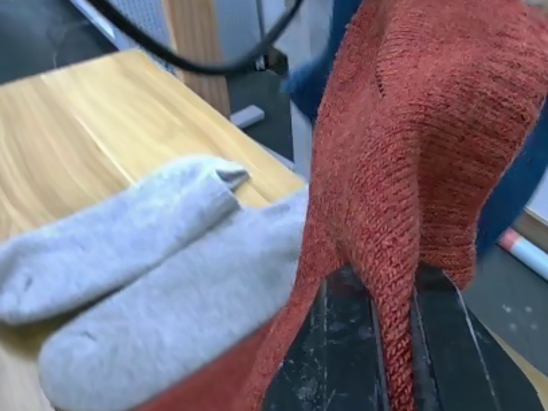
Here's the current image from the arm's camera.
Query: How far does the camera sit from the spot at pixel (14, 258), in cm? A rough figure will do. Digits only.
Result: 34
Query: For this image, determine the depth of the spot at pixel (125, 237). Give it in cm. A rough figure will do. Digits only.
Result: 36
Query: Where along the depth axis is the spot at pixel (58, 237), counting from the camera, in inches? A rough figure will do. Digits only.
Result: 14
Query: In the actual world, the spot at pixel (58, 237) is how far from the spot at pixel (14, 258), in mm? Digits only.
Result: 32
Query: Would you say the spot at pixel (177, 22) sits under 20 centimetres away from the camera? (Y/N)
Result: N
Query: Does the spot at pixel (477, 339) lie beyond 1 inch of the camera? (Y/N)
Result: Y
